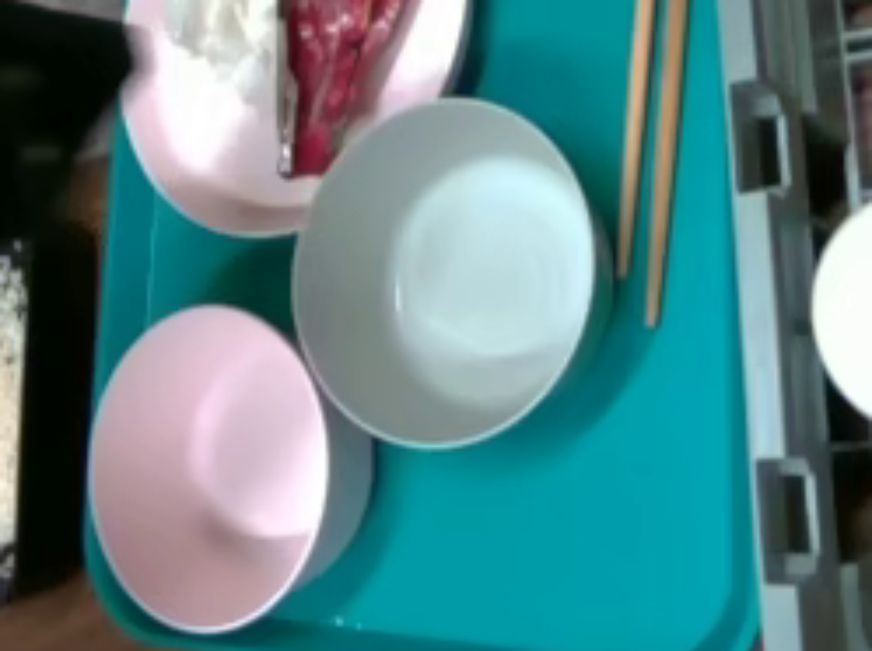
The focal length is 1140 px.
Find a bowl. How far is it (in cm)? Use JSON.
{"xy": [450, 246], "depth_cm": 43.5}
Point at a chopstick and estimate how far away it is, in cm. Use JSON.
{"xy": [635, 96], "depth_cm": 40.8}
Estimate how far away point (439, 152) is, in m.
0.42
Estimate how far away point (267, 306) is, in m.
0.48
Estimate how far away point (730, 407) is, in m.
0.38
